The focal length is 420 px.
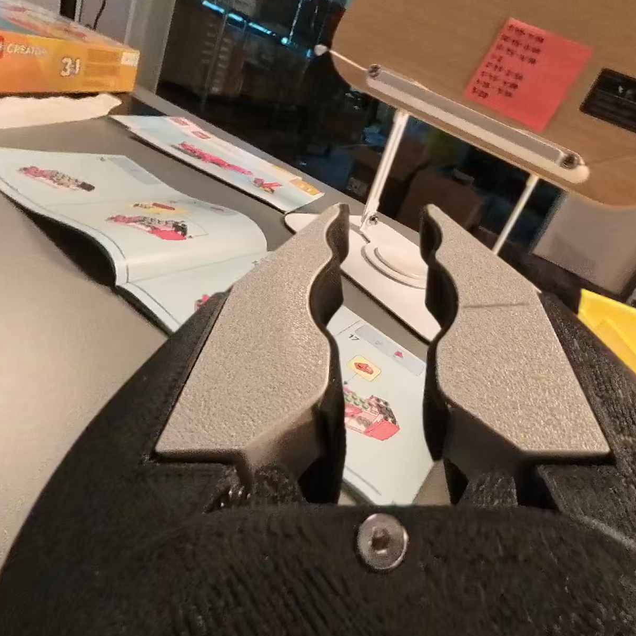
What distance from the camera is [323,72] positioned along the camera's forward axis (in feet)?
11.600

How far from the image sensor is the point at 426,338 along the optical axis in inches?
12.88

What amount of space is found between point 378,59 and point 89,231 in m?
0.287

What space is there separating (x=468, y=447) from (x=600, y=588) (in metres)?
0.026

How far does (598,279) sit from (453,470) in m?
4.139

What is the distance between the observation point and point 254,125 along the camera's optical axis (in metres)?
3.754

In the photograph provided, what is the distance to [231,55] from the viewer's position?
11.895ft

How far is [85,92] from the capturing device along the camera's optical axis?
1.804 ft

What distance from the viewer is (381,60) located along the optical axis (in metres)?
0.365

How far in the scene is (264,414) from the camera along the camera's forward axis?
7.5 centimetres

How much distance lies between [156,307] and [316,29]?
514.1 cm

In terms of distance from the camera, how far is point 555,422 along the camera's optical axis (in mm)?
66

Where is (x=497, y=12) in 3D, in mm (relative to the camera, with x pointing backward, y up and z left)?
(-315, 269, -156)

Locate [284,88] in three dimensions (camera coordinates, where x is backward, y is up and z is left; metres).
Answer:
(-4.258, 2.442, 0.353)

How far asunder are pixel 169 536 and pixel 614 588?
51 mm

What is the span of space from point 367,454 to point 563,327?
15.7cm

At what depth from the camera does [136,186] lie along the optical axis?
0.376 m

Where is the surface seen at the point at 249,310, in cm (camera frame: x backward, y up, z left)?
(-9.5, 0.3, 1.4)
